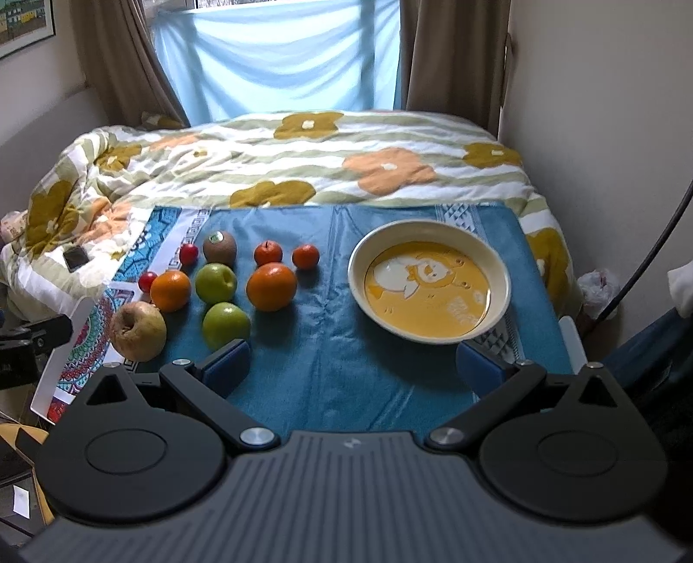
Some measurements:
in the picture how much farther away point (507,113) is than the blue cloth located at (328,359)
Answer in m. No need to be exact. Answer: 0.95
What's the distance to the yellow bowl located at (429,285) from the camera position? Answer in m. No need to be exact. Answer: 0.40
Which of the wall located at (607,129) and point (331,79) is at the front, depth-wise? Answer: wall located at (607,129)
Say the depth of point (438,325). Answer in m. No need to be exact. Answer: 0.36
